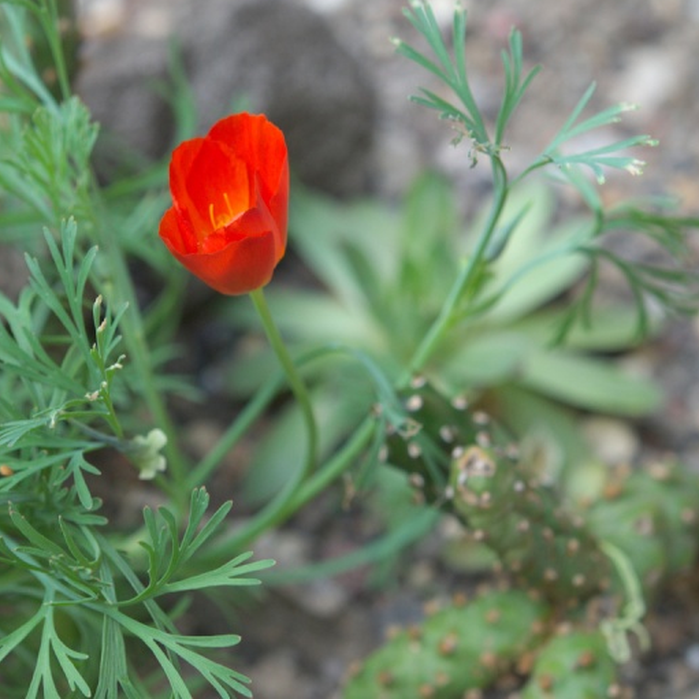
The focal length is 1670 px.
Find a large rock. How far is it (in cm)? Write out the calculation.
Location: (249, 78)
Edge pixels: (88, 59), (375, 106)
Apparent span = √((375 − 88)² + (106 − 59)²) = 291 px
Actual span ≈ 8.8 cm
Distance from the camera = focal length × actual span / apparent span = 1670 × 8.8 / 291 = 50.5 cm
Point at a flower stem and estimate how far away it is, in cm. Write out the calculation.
Location: (464, 274)
Edge pixels: (417, 372), (502, 164)
Apparent span = √((502 − 417)² + (372 − 164)²) = 225 px
Actual span ≈ 4.6 cm
Distance from the camera = focal length × actual span / apparent span = 1670 × 4.6 / 225 = 34.1 cm
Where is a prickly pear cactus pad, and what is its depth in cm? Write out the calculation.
Location: (527, 528)
Edge pixels: (456, 457), (595, 594)
Apparent span = √((595 − 456)² + (594 − 457)²) = 195 px
Actual span ≈ 4.1 cm
Distance from the camera = focal length × actual span / apparent span = 1670 × 4.1 / 195 = 35.1 cm
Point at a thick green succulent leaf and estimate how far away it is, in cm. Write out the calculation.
Location: (590, 383)
Edge pixels: (523, 365), (660, 402)
Apparent span = √((660 − 523)² + (402 − 365)²) = 142 px
Actual span ≈ 3.9 cm
Distance from the camera = focal length × actual span / apparent span = 1670 × 3.9 / 142 = 45.9 cm
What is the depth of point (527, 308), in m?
0.48
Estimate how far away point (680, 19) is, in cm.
56.8
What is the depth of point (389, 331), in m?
0.47
